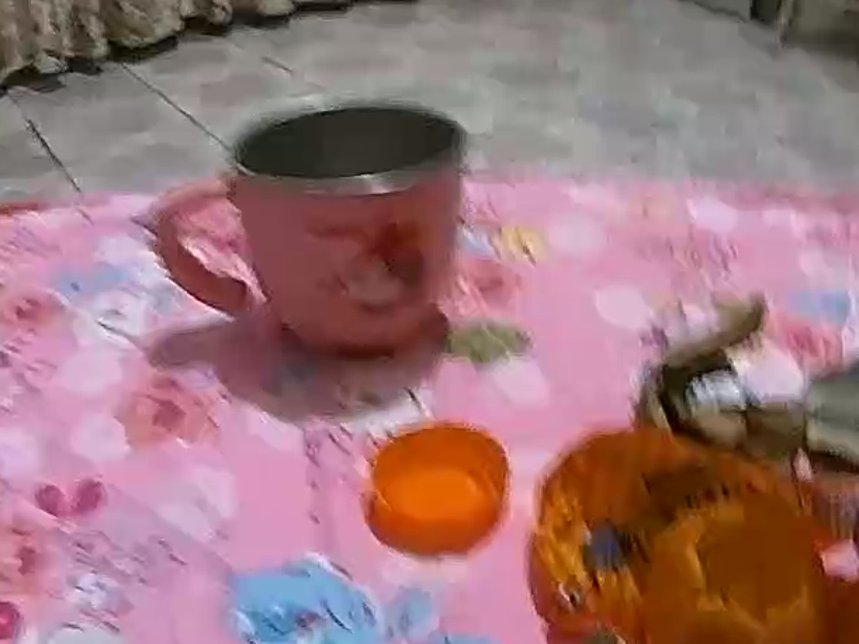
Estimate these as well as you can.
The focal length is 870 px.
Considering true physical size, which is larger: the orange cap at x=440, y=484 or the pink mug at x=352, y=243?

pink mug

Within the camera frame, is the pink mug at x=352, y=243 situated up or down from the orange cap at x=440, y=484?

up

